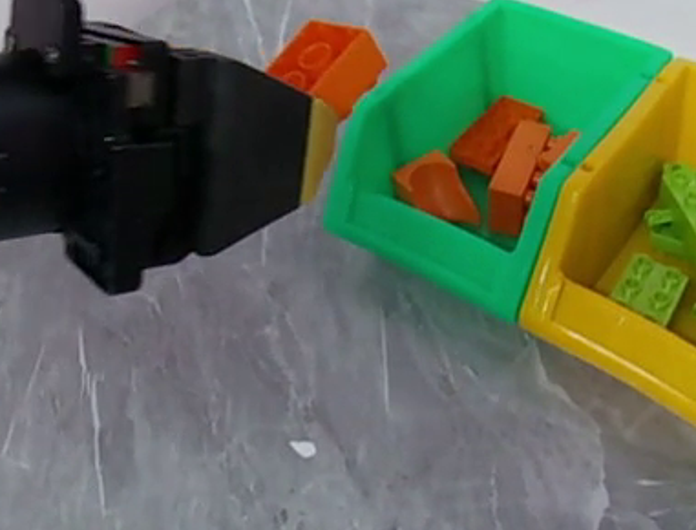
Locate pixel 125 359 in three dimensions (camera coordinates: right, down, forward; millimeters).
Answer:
(-122, 50, 408)

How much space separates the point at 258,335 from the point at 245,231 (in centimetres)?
18.2

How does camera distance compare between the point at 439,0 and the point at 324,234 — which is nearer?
the point at 324,234

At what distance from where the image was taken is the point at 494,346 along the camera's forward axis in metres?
0.37

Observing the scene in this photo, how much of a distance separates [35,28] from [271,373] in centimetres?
22.6

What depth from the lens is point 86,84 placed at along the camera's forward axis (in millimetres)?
195

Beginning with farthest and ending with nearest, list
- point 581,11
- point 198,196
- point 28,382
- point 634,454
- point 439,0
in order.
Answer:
point 439,0, point 581,11, point 28,382, point 634,454, point 198,196

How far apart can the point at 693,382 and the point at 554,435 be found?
2.81 inches

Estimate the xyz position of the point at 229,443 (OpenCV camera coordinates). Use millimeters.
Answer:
(-57, 85, 360)

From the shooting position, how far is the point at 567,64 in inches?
17.12

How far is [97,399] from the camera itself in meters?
0.39

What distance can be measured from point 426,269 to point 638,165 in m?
0.12

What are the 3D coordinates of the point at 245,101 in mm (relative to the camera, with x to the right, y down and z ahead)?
(-28, -46, 209)

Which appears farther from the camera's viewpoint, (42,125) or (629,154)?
(629,154)

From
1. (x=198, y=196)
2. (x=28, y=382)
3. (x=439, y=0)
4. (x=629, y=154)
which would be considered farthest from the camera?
(x=439, y=0)

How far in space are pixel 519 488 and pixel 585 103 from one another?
0.24 metres

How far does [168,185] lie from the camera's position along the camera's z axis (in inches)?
7.87

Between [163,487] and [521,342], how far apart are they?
188 millimetres

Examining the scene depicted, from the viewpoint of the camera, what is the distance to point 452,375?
1.199ft

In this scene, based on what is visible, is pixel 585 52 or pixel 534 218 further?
pixel 585 52

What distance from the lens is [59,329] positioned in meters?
0.43

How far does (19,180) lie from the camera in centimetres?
18.7

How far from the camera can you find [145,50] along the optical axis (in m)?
0.20
